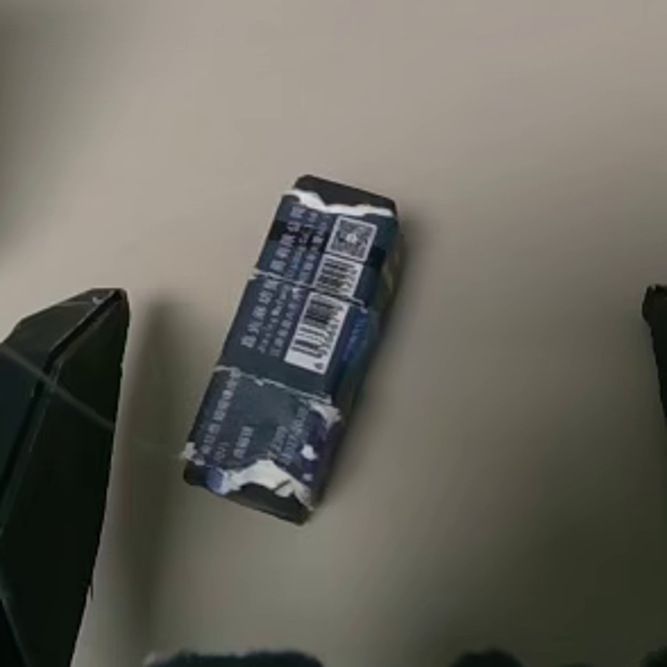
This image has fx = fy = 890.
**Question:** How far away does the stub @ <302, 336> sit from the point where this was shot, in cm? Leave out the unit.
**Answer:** 11.7

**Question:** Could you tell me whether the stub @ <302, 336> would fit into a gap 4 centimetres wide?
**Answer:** yes

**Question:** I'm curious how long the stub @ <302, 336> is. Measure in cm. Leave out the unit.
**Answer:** 4.5

